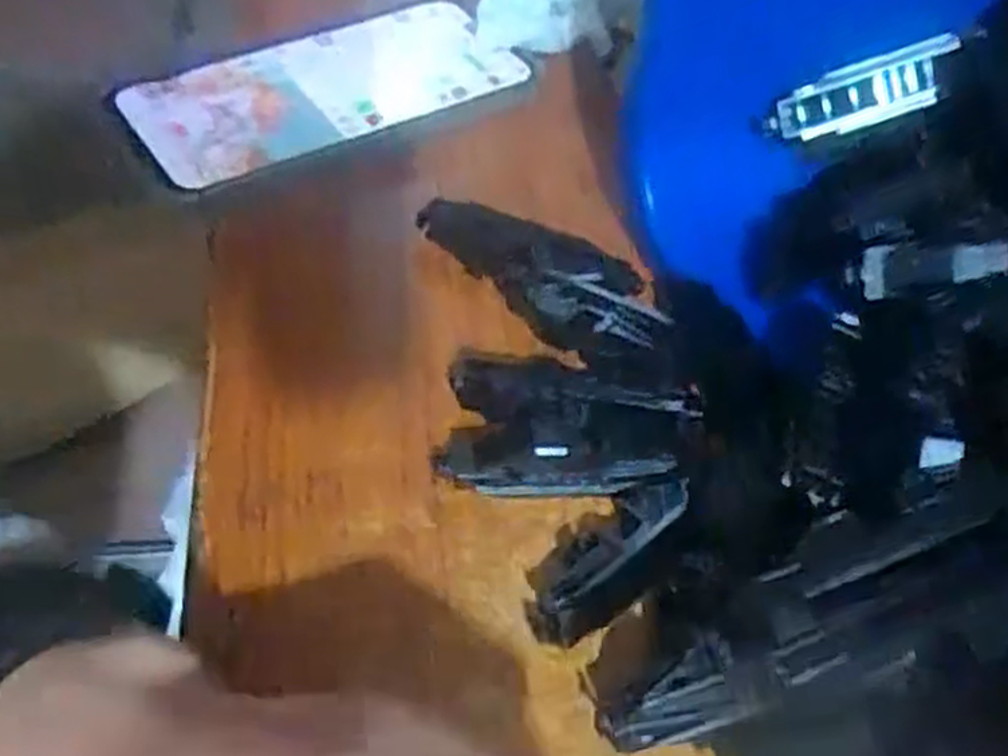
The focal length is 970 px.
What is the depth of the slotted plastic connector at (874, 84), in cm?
34.1
